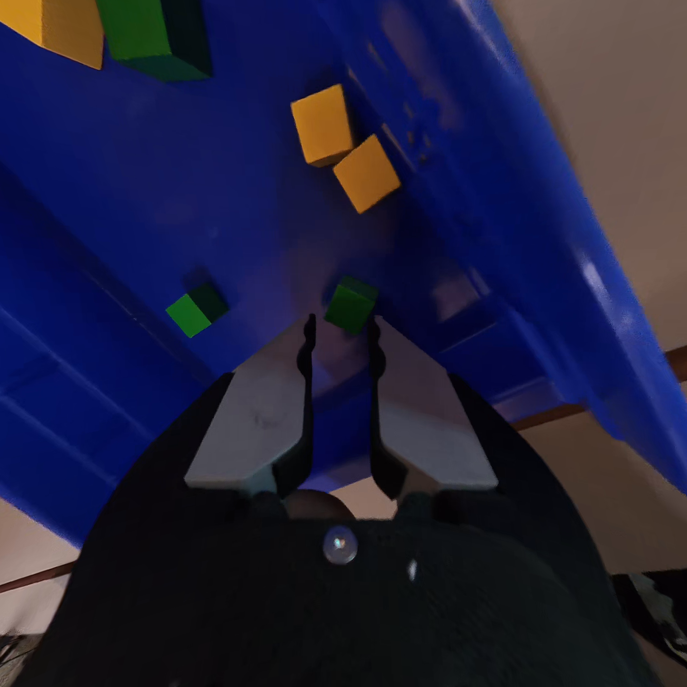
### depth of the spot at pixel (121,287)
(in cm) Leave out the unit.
18.6

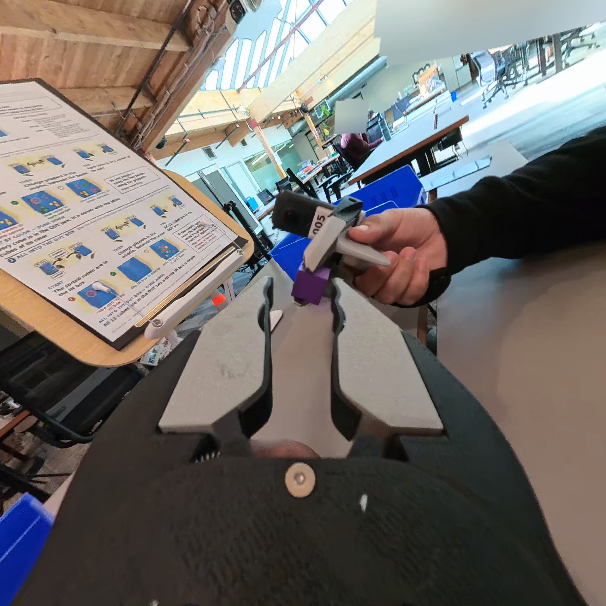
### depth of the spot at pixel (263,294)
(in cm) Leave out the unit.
11.5

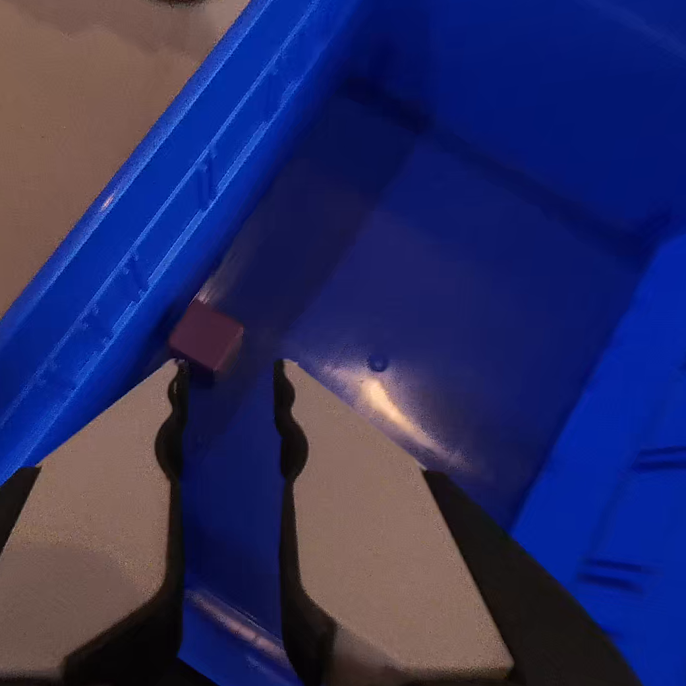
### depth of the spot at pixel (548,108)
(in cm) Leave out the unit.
28.3

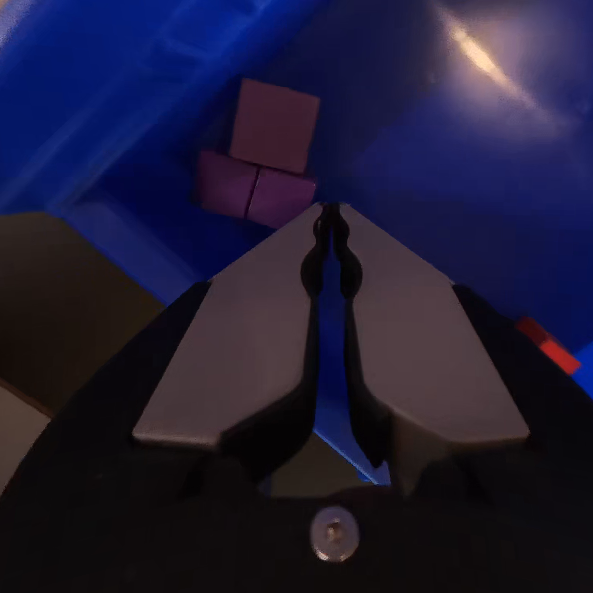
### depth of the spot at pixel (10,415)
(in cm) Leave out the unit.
21.7

